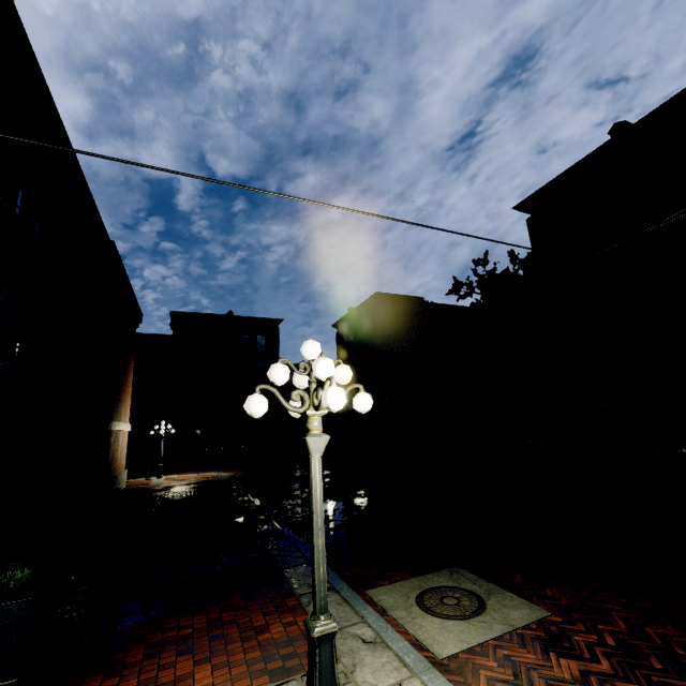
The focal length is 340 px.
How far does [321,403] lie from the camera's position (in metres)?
3.59

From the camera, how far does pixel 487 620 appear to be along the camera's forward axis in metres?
4.92

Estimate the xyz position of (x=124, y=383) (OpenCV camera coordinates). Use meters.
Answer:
(-11.94, 2.20, 18.78)

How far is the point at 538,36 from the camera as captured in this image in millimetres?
75375

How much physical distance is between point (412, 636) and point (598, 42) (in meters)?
104

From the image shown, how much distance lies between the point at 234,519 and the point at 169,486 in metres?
10.4

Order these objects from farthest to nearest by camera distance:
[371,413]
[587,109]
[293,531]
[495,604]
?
[587,109] > [371,413] > [293,531] > [495,604]

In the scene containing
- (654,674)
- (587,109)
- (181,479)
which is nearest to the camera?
(654,674)

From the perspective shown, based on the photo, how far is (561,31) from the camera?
72375mm

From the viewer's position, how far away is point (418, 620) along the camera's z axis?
5023mm

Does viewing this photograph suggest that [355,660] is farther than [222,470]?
No

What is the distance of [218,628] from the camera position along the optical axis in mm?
4938

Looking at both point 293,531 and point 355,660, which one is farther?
point 293,531

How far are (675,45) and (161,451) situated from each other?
101475mm

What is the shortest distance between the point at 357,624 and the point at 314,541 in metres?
2.35

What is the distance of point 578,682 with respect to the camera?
372 centimetres

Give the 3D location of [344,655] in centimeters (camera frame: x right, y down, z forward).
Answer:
(2, 379, 416)

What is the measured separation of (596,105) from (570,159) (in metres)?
10.3

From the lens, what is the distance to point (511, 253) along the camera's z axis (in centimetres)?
1602

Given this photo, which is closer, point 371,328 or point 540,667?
point 540,667

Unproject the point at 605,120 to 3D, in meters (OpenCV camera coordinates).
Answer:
(55.54, -47.13, 72.69)

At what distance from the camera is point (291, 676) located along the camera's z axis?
3895mm

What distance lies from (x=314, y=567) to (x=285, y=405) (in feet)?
5.36
